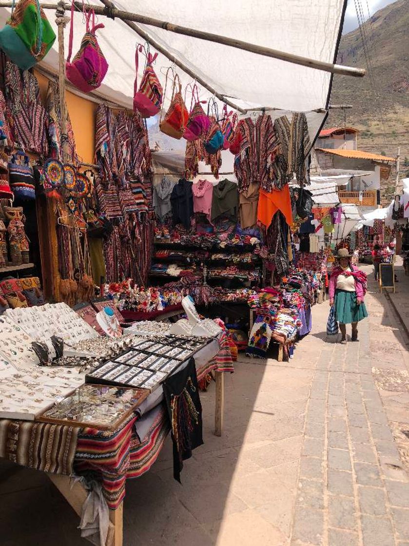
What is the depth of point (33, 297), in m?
4.12
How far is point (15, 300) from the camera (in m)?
3.78
